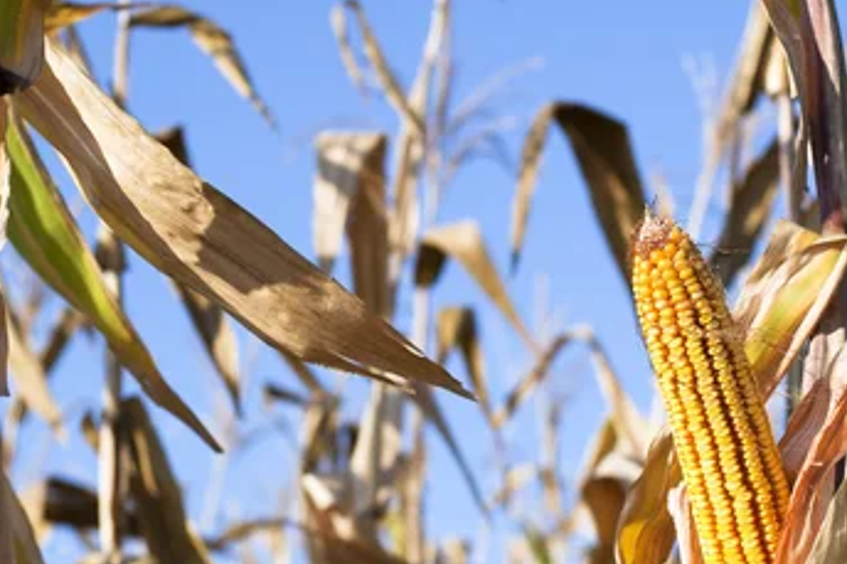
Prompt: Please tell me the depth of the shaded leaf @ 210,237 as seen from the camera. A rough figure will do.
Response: around 105 cm

